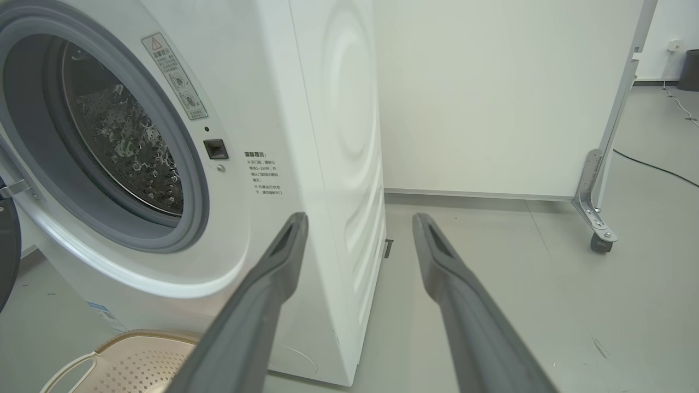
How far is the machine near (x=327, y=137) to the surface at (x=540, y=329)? 23.9 inches
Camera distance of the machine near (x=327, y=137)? 12.7 inches
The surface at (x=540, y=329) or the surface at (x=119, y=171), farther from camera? the surface at (x=540, y=329)
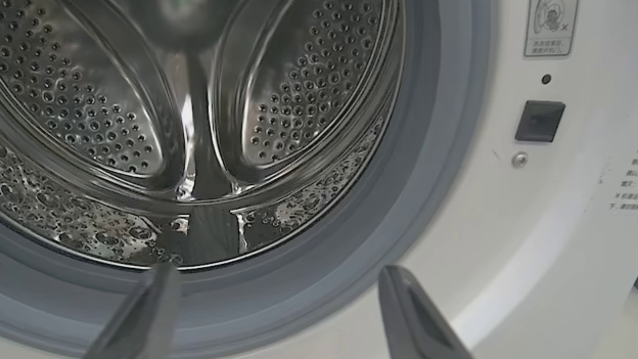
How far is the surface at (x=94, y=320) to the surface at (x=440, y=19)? 9.6 inches
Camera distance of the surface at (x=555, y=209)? 10.9 inches
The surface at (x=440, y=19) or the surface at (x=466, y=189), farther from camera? the surface at (x=466, y=189)
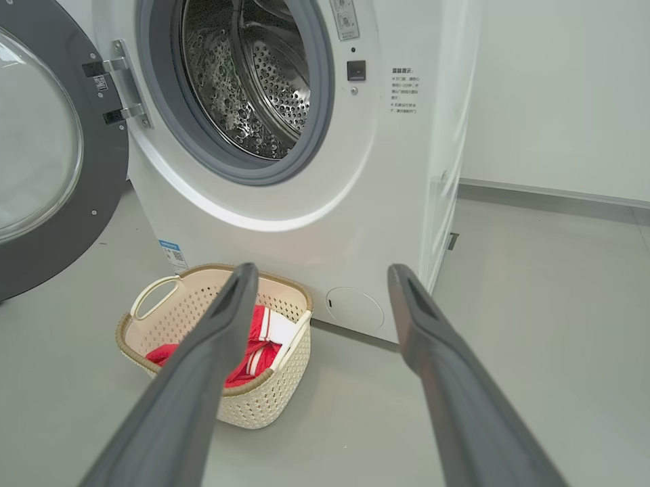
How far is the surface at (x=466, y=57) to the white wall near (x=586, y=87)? 19.0 inches
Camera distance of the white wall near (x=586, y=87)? 32.1 inches
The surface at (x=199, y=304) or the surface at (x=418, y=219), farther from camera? the surface at (x=199, y=304)
